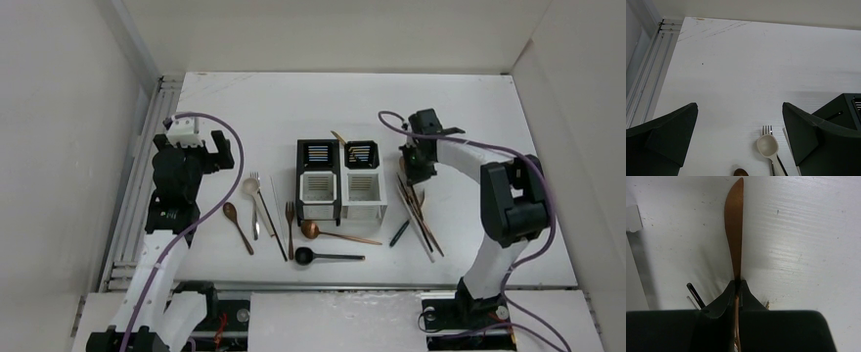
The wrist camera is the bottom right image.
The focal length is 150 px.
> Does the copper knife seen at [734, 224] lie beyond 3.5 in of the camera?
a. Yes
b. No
a
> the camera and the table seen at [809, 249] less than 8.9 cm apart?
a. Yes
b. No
b
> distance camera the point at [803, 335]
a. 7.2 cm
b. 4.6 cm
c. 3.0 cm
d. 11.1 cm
c
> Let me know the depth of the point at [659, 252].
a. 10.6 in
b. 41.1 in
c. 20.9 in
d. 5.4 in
d
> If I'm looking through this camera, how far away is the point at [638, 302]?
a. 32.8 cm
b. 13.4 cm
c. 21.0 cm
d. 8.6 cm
b
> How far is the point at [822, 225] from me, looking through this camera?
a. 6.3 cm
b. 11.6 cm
b
